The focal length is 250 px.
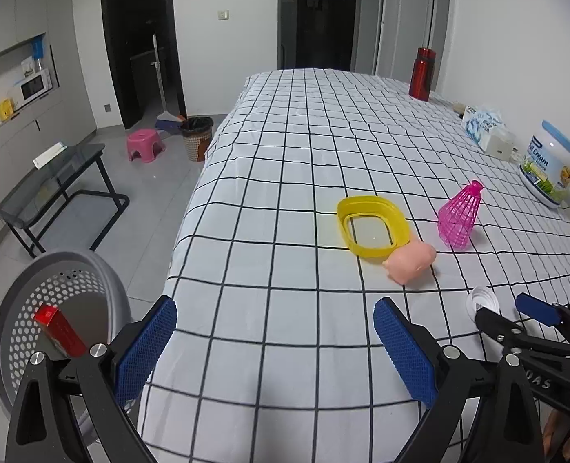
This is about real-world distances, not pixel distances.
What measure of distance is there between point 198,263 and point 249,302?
0.193ft

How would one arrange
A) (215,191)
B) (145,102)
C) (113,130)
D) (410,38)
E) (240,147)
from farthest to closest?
(145,102) > (113,130) > (410,38) > (240,147) > (215,191)

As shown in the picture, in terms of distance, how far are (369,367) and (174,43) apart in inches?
98.64

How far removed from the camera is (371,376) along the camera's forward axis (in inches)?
5.84

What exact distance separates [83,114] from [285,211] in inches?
120.30

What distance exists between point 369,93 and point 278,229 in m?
0.596

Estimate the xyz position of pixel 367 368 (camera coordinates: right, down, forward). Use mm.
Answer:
(59, 98, 153)

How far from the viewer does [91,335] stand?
11.98 inches

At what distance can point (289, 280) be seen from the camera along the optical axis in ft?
0.666

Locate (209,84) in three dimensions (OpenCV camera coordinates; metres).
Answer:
(-0.687, -1.354, 1.936)

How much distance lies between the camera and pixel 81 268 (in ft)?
0.828

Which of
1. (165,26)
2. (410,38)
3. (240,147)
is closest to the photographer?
(240,147)

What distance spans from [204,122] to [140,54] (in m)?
1.749

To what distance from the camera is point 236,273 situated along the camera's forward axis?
206mm

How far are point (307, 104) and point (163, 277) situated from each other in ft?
3.123

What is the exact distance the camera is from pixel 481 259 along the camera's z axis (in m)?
0.219

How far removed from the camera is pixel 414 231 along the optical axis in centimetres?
24.6

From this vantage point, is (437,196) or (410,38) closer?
(437,196)

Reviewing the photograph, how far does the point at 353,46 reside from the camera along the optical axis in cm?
255.1

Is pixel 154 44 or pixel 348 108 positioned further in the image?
pixel 154 44

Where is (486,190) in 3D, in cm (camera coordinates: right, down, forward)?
(34.1, -6.8, 31.5)

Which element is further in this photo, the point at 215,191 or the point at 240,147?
the point at 240,147

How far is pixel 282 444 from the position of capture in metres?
0.116
